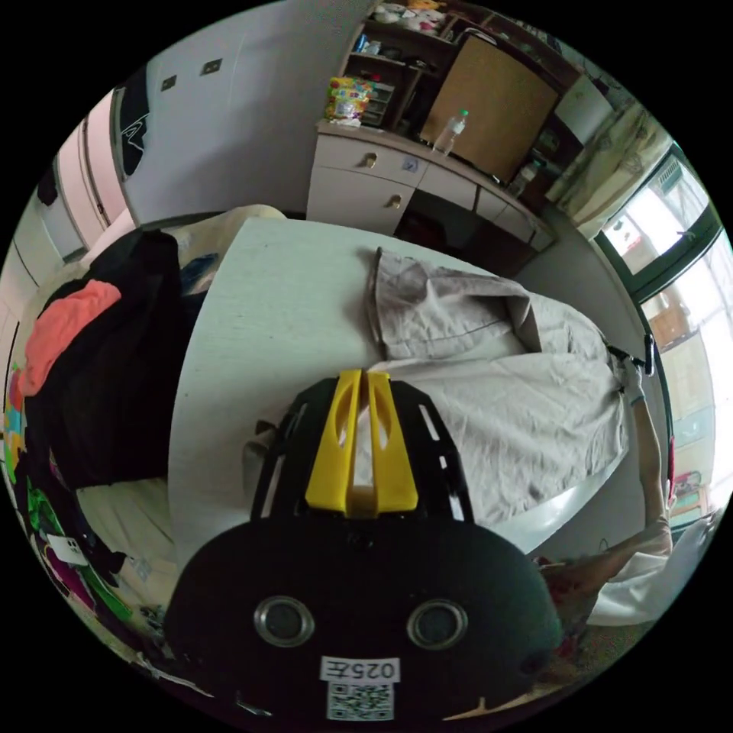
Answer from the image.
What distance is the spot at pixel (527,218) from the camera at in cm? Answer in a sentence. That's 73.4 centimeters.
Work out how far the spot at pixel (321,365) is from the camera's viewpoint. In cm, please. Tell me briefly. Roughly 15.6 centimeters from the viewpoint.
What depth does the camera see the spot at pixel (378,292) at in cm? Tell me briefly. Depth: 18.9 centimeters.
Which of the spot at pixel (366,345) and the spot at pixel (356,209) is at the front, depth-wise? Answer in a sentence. The spot at pixel (366,345) is nearer the lens.
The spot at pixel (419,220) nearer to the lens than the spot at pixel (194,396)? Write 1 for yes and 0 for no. 0
